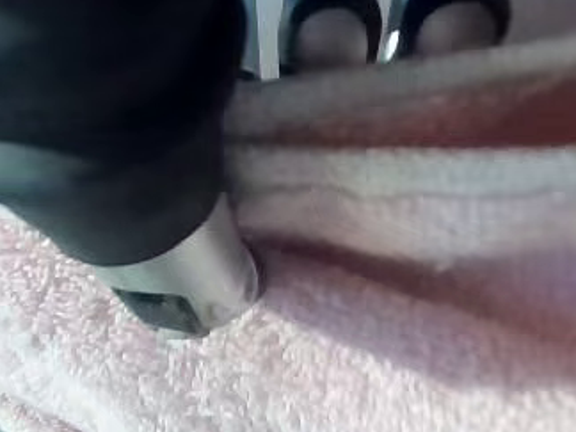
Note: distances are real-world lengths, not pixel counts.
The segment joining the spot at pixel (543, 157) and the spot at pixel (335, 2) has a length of 5 centimetres.
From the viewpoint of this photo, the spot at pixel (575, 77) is 13 centimetres away.
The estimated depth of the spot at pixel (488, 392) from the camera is 12 centimetres.
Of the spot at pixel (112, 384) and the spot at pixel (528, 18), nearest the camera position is the spot at pixel (112, 384).
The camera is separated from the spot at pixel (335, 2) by 11 centimetres.
